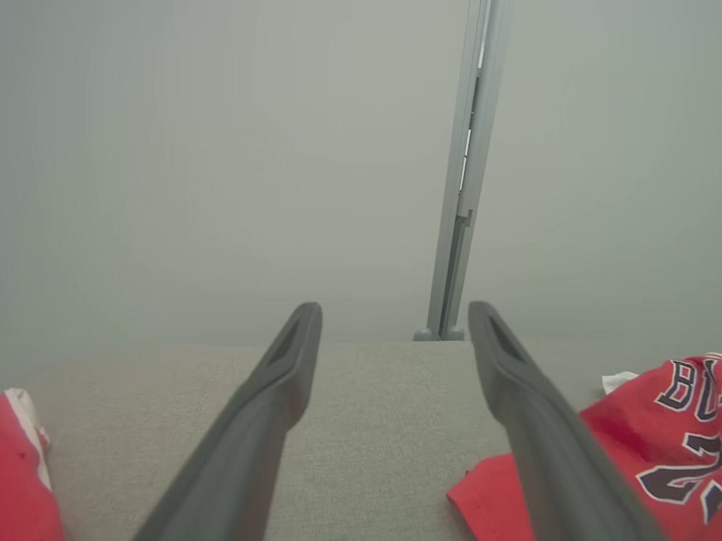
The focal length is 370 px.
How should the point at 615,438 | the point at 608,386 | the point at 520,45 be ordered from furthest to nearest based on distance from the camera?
the point at 520,45
the point at 608,386
the point at 615,438

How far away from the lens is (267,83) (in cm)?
60.5

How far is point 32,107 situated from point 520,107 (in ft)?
2.62

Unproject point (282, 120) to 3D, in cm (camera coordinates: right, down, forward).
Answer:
(-13.0, -24.9, 62.6)

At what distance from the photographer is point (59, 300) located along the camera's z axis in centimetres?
71.0

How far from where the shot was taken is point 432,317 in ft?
2.56

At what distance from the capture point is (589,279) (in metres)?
0.77

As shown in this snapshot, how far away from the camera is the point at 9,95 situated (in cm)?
58.5

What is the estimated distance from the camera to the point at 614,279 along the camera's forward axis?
76.6 centimetres

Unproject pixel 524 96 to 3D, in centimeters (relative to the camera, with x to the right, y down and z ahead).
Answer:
(29.6, -31.7, 63.9)

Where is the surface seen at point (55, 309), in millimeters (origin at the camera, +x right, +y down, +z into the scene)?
(-554, 71, 716)

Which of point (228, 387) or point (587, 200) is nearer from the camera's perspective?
point (228, 387)

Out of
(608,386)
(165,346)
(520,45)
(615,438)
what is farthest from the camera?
(520,45)

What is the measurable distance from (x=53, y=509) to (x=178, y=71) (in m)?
0.59

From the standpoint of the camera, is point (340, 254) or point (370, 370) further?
point (340, 254)

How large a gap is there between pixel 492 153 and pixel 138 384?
638 mm

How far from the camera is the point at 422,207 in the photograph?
69.3 cm

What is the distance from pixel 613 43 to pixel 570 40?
0.277ft

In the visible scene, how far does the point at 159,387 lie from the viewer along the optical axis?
0.37m

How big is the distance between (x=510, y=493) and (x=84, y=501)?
27.3 centimetres

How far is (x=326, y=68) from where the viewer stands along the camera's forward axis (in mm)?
602

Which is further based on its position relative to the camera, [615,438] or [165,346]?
[165,346]

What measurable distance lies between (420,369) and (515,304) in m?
0.46
